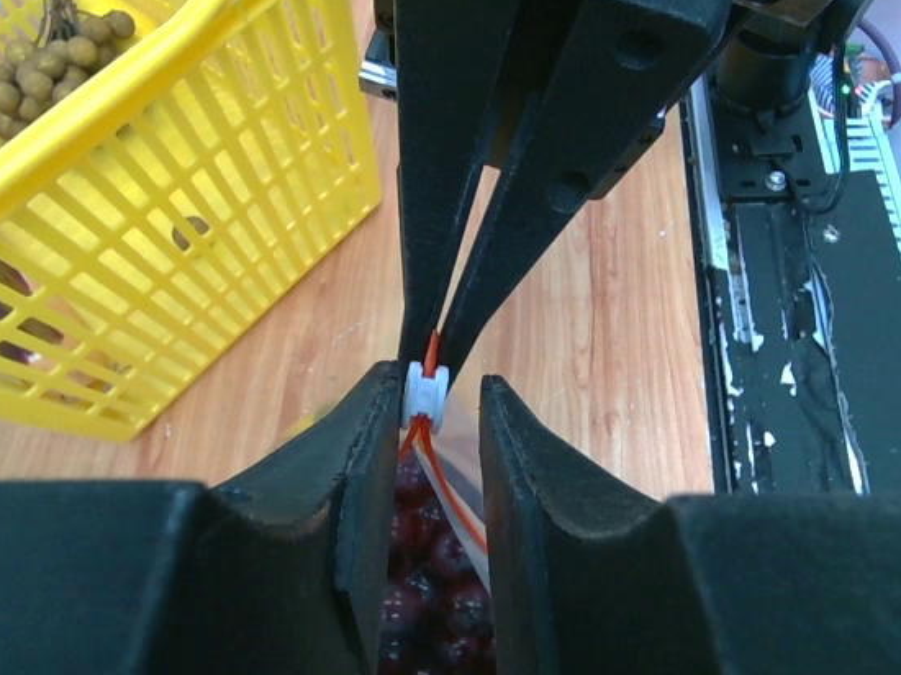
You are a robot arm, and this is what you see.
The depth of the yellow plastic basket near (133,230) is 312 mm.
I need to move sideways to line up with the yellow plastic basket near (133,230), and the move is 153 mm left.
